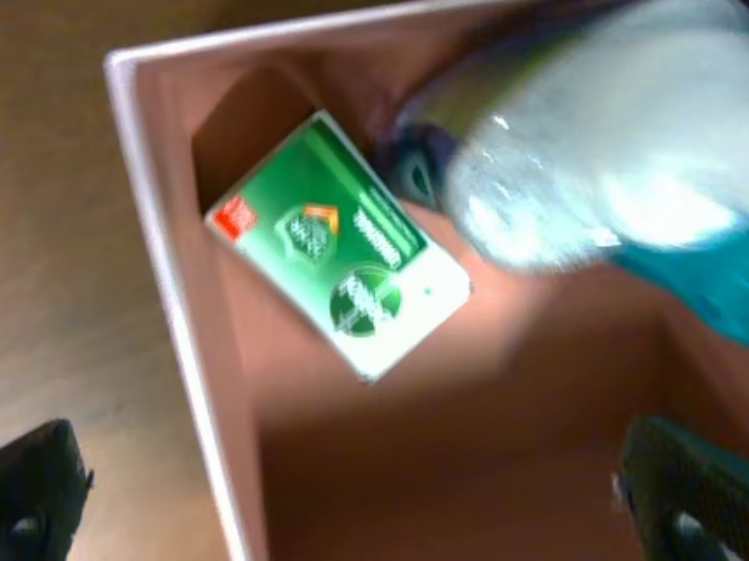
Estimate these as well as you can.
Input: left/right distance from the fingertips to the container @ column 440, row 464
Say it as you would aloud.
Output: four centimetres right
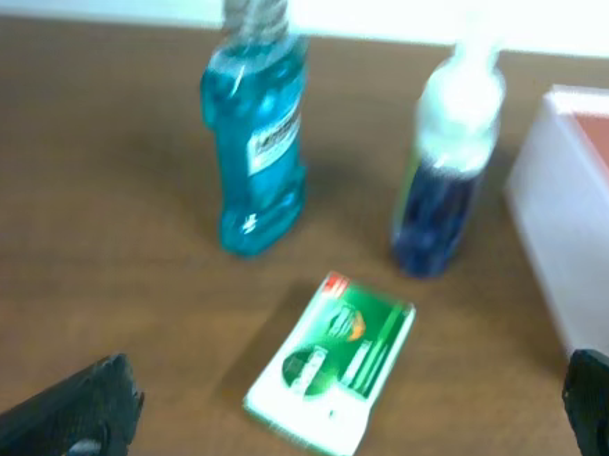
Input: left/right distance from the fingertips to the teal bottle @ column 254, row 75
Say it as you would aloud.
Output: five centimetres left
